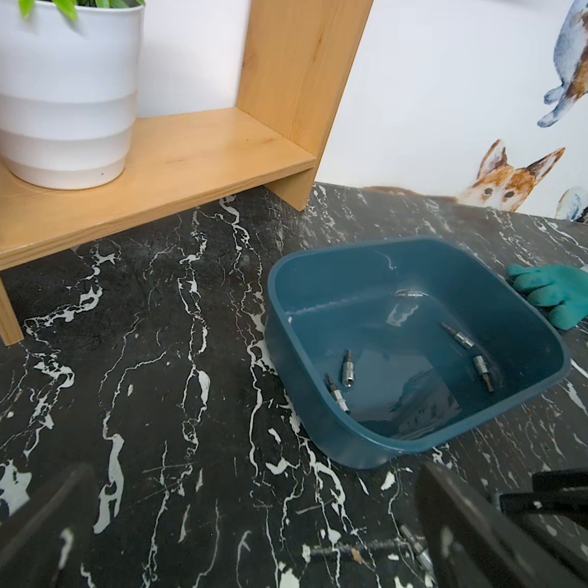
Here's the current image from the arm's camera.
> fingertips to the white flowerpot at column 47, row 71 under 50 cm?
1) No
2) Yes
2) Yes
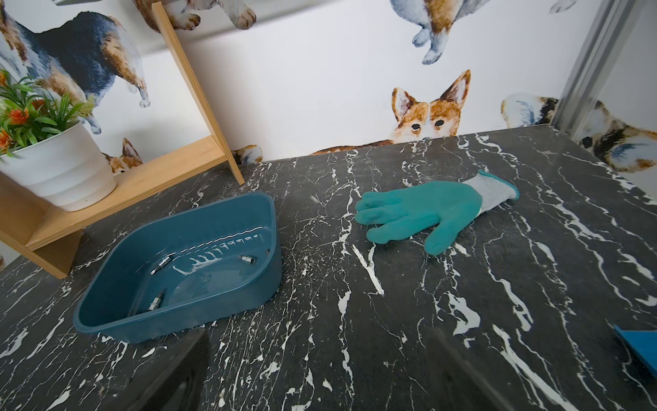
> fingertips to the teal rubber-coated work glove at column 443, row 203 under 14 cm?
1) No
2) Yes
1) No
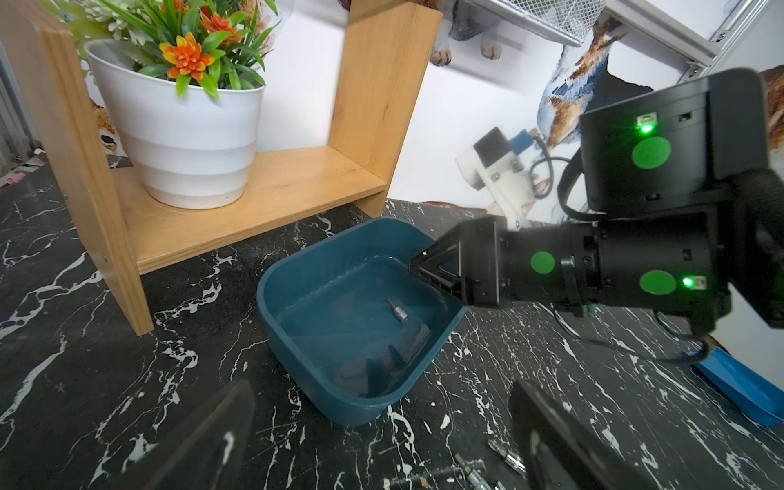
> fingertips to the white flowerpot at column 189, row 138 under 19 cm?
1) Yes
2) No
2) No
